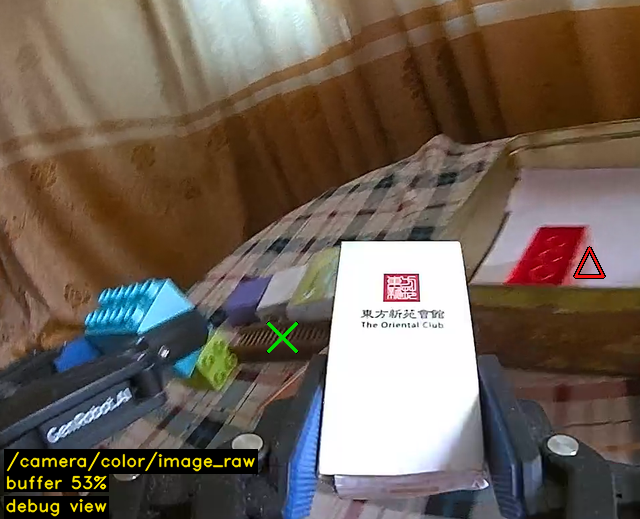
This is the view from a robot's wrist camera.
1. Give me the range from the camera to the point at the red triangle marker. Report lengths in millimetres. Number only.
197
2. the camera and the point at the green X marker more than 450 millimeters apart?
no
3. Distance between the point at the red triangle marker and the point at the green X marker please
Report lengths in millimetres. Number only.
202
